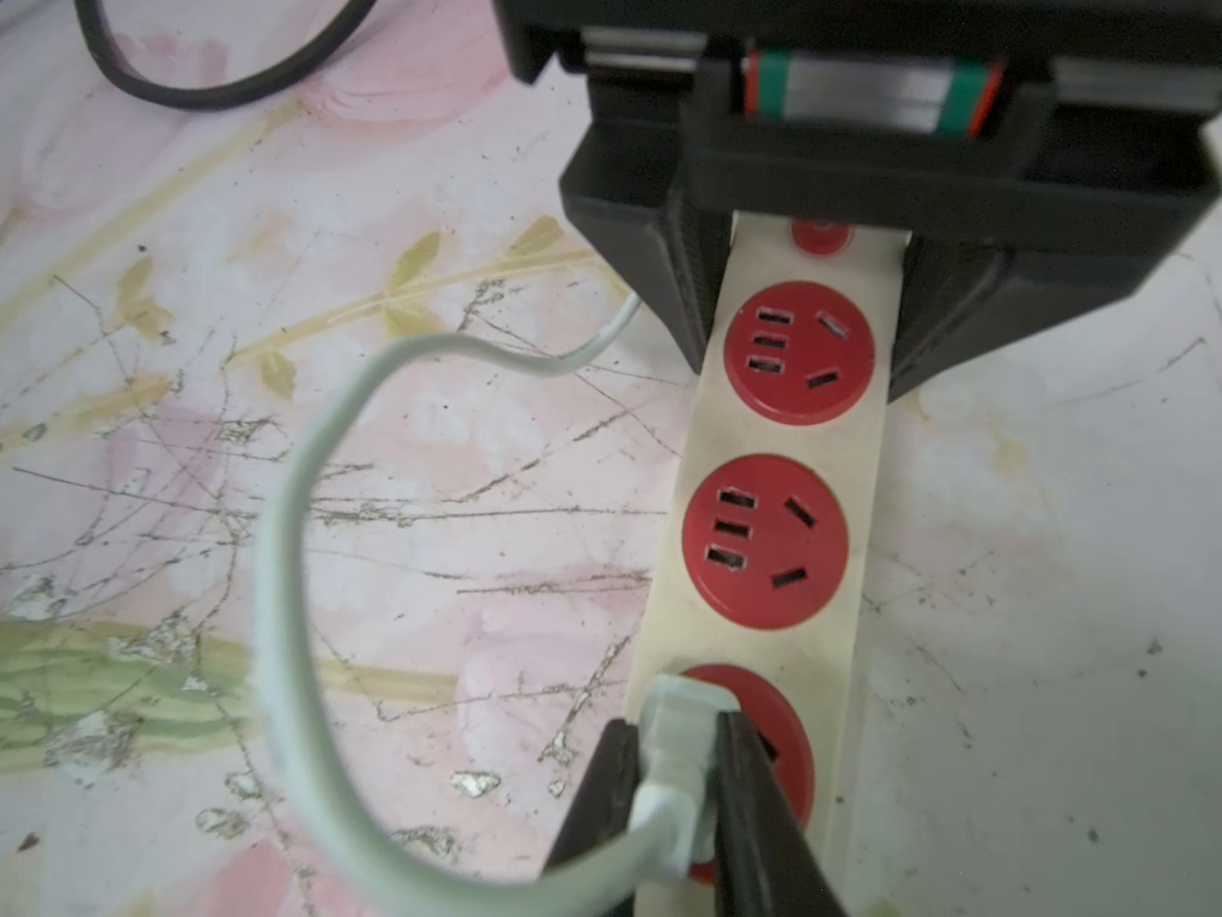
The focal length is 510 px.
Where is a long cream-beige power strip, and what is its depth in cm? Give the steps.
Position in the image: (796, 657)
Opposite edges: (666, 530), (866, 550)
Size in pixels = √((866 - 666)² + (550 - 530)²) = 201 px
True size ≈ 4.7 cm
Depth = focal length × true size / size in pixels = 510 × 4.7 / 201 = 11.9 cm
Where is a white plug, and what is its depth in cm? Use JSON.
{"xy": [685, 704], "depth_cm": 9.6}
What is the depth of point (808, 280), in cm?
14.0
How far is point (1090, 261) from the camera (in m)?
0.08
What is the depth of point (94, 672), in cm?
16.0
